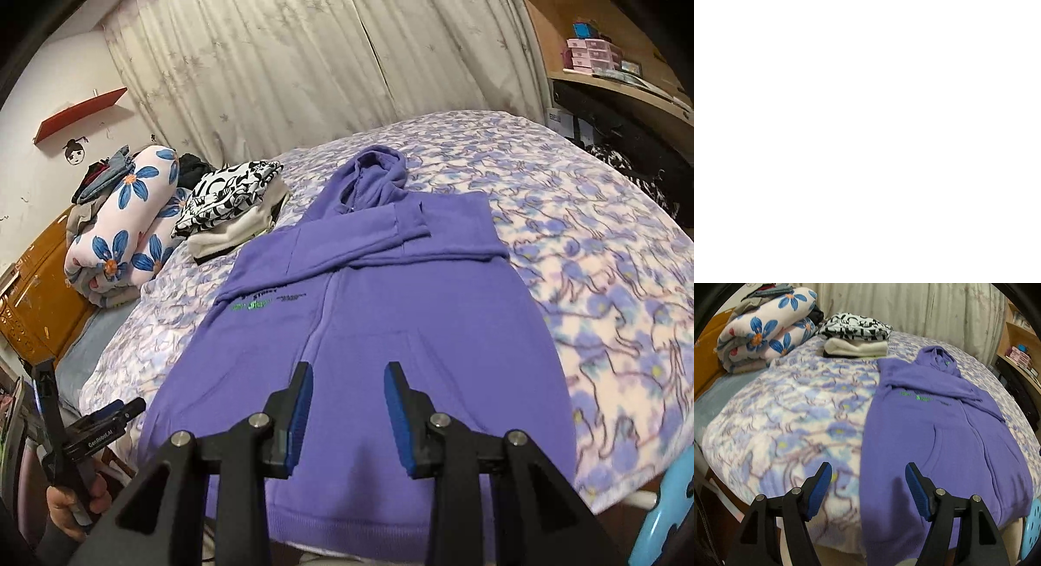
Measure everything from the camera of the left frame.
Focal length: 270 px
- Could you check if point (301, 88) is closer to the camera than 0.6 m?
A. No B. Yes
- A.
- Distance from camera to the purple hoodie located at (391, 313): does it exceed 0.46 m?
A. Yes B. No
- B.
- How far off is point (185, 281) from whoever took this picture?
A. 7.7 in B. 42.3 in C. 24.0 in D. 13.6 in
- C.
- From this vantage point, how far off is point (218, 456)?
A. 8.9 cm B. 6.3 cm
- B.
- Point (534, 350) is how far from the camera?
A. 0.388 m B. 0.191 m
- B.
